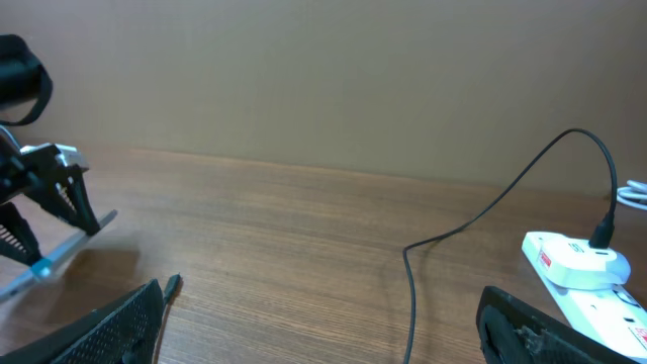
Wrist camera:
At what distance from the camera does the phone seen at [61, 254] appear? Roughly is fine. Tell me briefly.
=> Measured from the camera, the phone seen at [61, 254] is 38cm away.
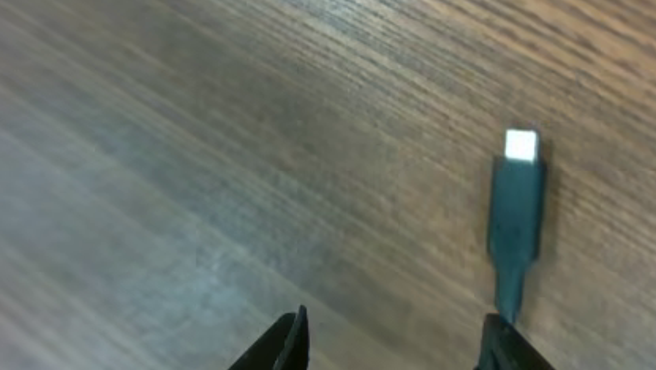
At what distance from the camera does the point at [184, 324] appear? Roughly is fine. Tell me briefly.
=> Measured from the camera, the point at [184, 324] is 16cm away.
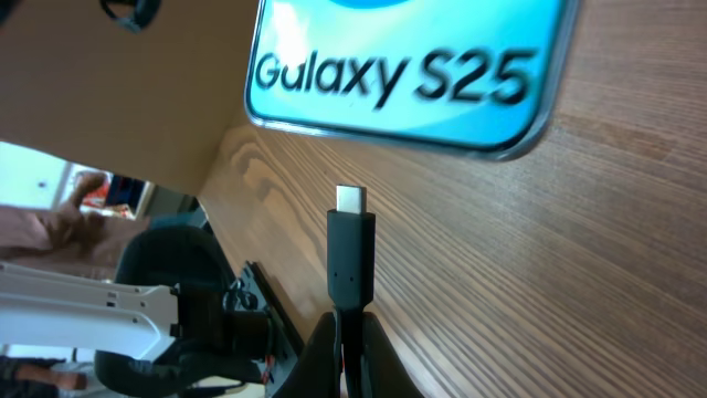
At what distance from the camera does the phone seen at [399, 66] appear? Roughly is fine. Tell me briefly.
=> Measured from the camera, the phone seen at [399, 66] is 7cm away.
